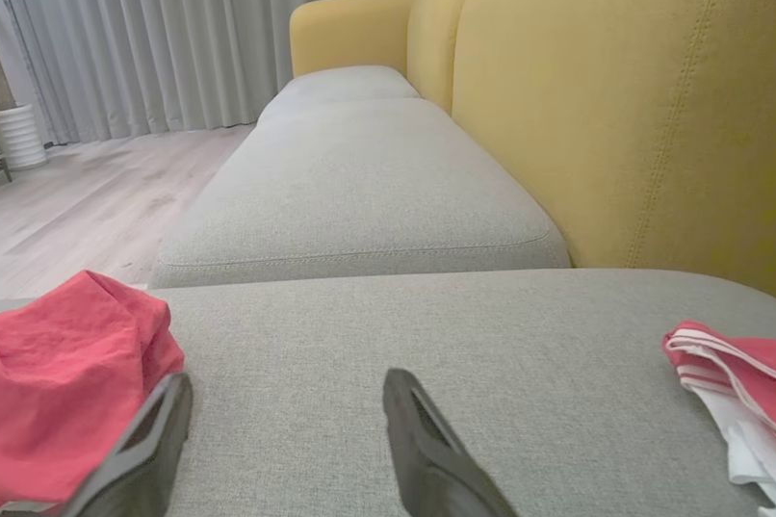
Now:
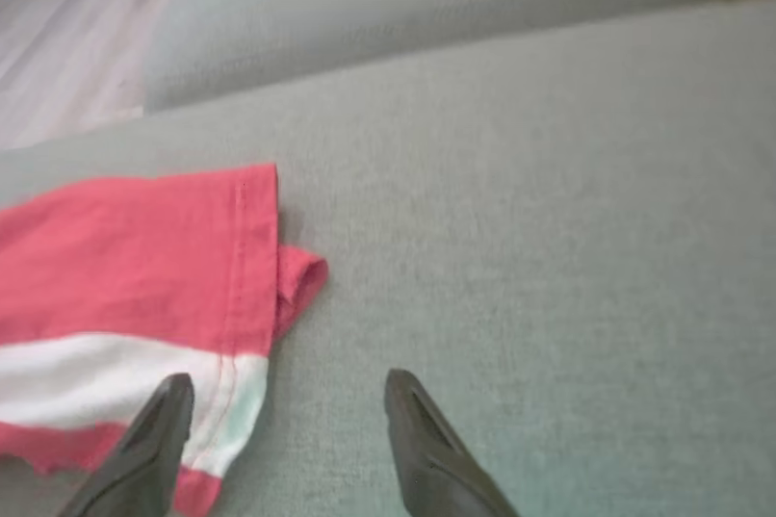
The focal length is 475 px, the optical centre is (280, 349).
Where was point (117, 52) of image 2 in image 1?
[126, 241]
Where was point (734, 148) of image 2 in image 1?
[531, 350]
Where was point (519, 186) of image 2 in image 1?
[401, 358]
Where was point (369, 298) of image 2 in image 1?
[299, 413]
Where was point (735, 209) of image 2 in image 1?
[526, 382]
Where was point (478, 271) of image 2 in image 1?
[369, 403]
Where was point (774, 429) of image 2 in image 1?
[534, 501]
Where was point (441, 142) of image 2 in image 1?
[357, 329]
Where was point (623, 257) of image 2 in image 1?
[457, 403]
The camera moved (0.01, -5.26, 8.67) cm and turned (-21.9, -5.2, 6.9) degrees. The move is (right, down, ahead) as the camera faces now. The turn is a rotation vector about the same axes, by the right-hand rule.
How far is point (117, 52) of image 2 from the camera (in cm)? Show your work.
Match in image 1: (126, 241)
Lens distortion: small
With the camera's turn undone = (126, 241) rotated by (21.9, 5.2, -6.9) degrees = (125, 49)
Shift in x = 125 - 117 = 8 px, too small to triangulate
Depth by eye: about 139.5 cm
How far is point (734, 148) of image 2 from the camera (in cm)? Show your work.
Match in image 1: (531, 350)
Lens distortion: too large to triangulate
Depth by eye: about 18.7 cm
